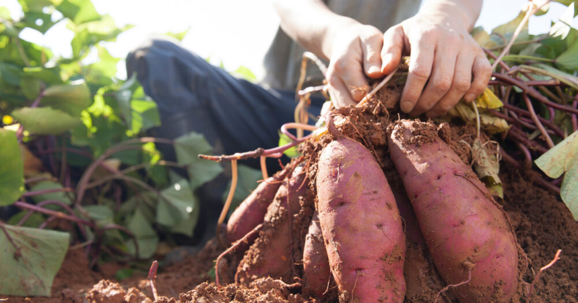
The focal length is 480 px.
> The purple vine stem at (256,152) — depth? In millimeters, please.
529 mm
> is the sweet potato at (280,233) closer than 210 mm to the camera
nope
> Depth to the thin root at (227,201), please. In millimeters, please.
576 mm
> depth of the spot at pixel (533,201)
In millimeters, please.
541 mm
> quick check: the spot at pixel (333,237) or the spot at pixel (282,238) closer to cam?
the spot at pixel (333,237)
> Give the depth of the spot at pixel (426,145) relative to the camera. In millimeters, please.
476 mm
